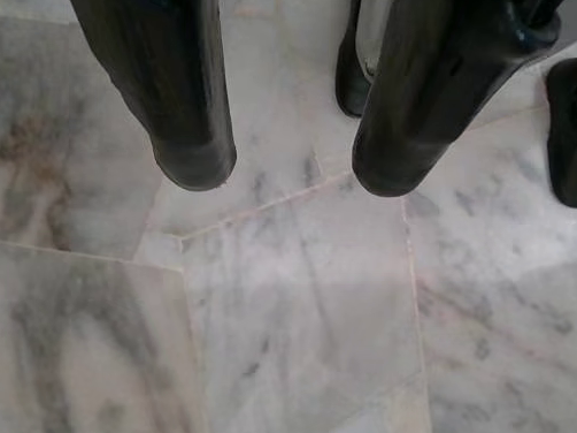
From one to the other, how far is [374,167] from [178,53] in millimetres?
49

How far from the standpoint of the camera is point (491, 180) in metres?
0.60

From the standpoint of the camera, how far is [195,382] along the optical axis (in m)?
0.64

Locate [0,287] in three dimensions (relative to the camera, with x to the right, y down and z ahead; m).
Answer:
(-0.404, 0.099, 0.639)

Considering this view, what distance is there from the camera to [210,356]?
2.095ft

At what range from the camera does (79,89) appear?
0.61 metres

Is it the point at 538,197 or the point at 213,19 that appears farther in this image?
the point at 538,197

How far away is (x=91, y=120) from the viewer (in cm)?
61.1

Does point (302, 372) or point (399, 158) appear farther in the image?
point (302, 372)

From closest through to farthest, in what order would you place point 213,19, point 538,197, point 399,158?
point 213,19, point 399,158, point 538,197

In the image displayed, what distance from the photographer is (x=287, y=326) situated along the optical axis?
24.80 inches

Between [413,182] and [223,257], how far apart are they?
1.778ft

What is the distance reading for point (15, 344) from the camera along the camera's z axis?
64.6 centimetres

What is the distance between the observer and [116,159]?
2.020 feet

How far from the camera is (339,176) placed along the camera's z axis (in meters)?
0.60

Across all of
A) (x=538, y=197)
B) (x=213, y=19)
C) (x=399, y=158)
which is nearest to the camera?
(x=213, y=19)

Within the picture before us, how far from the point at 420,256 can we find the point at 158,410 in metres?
0.42

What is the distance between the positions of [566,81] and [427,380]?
429 millimetres

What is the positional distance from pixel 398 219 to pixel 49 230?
47.8 cm

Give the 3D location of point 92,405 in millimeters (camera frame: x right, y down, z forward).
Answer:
(-278, 268, 651)

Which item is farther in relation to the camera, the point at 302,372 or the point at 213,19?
the point at 302,372

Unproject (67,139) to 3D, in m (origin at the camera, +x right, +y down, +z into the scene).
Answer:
(-0.301, -0.104, 0.616)

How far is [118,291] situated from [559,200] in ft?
2.00
